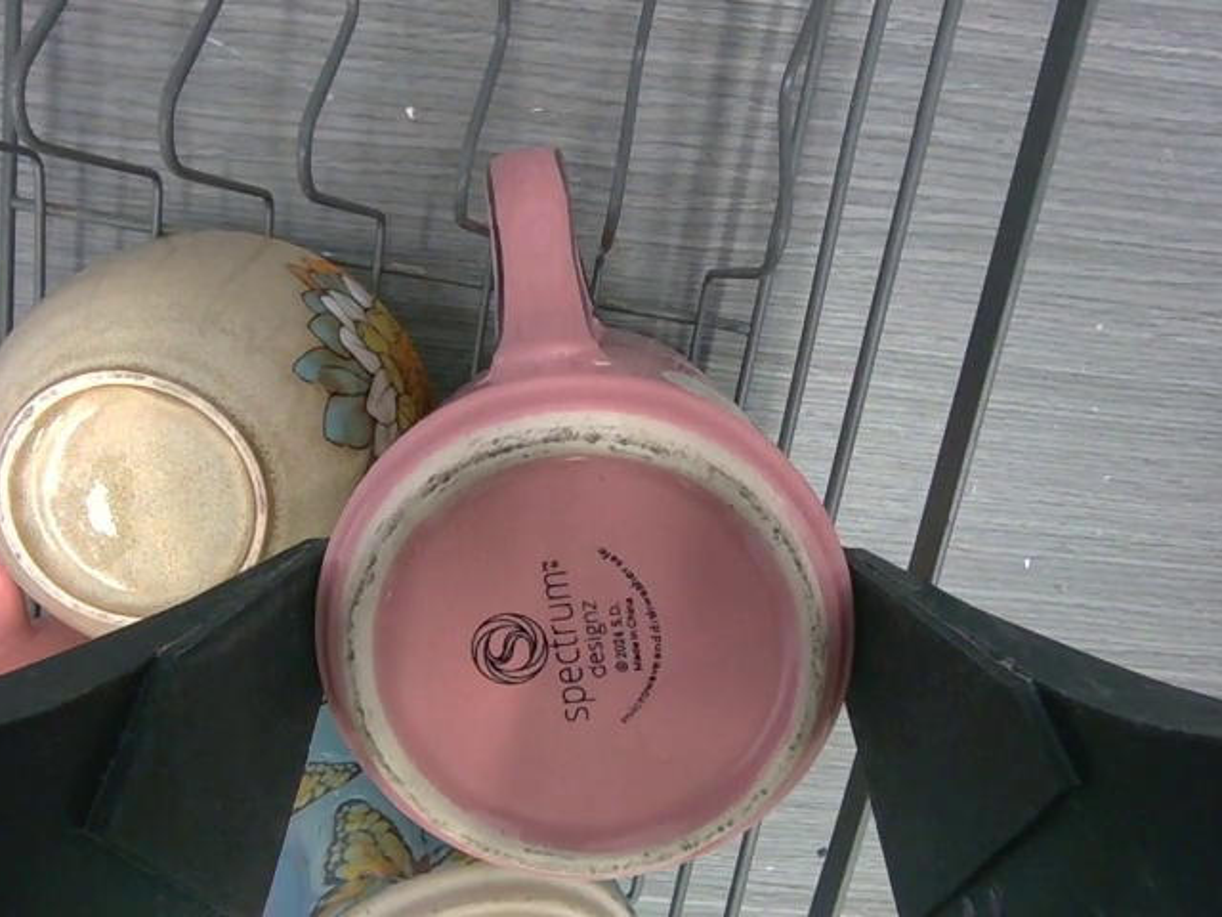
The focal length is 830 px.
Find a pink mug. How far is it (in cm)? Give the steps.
Pixel: (587, 625)
Edge pixels: (333, 712), (735, 407)
Size in pixels = sqrt((735 - 333)^2 + (712 - 407)^2) = 505 px
Real size: about 7.8 cm
Distance from the camera = focal length * real size / size in pixels = 830 * 7.8 / 505 = 12.8 cm
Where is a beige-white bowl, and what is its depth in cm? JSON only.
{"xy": [205, 386], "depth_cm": 17.0}
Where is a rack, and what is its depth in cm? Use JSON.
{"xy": [37, 209], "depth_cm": 24.2}
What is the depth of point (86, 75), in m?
0.235
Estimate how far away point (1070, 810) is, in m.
0.072
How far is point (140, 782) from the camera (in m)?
0.083
